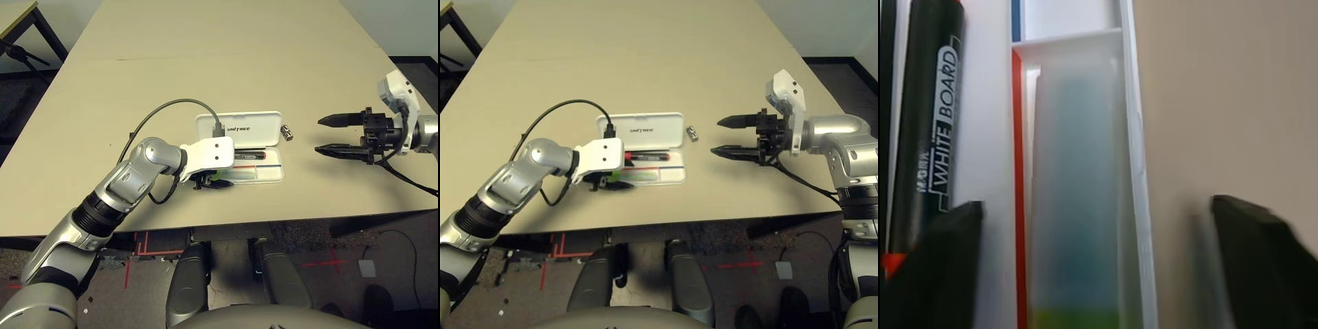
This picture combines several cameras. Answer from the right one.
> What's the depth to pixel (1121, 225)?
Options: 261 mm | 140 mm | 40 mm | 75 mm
140 mm
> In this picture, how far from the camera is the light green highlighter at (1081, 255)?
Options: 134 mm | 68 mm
134 mm
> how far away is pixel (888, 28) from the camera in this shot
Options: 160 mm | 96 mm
160 mm
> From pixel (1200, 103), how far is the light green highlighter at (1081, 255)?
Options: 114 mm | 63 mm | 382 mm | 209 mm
63 mm
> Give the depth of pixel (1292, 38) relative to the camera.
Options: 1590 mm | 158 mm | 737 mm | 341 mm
158 mm
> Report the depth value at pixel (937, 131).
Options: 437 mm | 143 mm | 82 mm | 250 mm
143 mm
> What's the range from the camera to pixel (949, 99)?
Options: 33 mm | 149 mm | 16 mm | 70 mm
149 mm
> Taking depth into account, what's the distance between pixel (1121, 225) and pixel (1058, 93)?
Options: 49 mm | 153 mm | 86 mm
49 mm
